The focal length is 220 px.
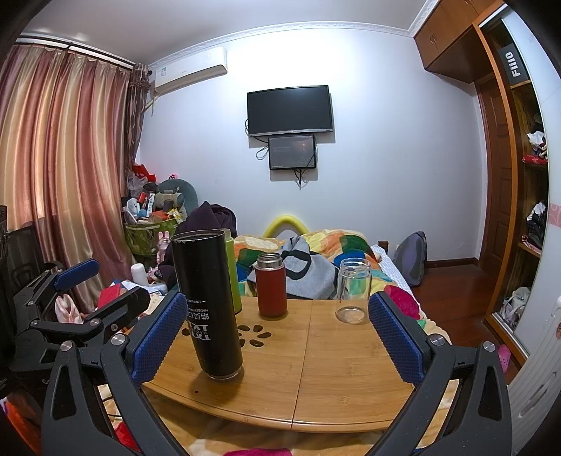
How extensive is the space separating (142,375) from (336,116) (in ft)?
6.551

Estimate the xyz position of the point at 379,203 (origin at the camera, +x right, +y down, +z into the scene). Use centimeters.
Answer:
(92.5, -26.0, 176.2)

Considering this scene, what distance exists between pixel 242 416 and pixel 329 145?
1.886m

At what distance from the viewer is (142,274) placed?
1015 mm

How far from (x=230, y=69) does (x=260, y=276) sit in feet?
7.038

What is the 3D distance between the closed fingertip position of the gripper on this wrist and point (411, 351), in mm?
85

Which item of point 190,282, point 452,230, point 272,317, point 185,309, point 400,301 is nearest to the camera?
point 185,309

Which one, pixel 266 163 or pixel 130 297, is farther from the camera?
pixel 266 163

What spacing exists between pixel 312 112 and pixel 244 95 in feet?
2.185

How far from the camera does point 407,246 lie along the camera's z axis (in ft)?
5.242

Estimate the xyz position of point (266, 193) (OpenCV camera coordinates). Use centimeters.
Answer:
(-8.3, -35.1, 193.6)

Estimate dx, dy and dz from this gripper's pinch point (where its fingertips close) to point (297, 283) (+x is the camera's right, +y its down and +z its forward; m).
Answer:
(0.066, 0.120, 0.523)

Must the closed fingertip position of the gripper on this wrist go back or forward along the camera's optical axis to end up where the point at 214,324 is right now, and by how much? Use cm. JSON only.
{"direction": "forward", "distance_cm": 9.4}

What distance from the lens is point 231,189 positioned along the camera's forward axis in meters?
1.977

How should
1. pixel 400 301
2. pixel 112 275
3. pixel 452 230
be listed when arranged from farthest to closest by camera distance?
1. pixel 452 230
2. pixel 112 275
3. pixel 400 301

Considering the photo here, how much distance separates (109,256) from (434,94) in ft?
11.279

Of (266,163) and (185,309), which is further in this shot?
(266,163)

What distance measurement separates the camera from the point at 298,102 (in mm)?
1617

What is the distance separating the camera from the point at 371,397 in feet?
0.658

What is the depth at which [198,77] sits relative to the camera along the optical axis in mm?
1688

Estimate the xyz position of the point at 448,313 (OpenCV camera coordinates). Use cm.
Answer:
(124.7, 58.0, 110.8)

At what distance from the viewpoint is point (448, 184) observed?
156.9 centimetres

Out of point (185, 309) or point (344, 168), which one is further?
point (344, 168)

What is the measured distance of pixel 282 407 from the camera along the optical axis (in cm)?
20.4

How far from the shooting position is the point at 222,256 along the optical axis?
8.92 inches

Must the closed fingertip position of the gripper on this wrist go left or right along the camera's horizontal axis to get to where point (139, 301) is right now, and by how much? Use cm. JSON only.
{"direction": "left", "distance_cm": 9.4}

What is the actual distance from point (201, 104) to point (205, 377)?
88.38 inches
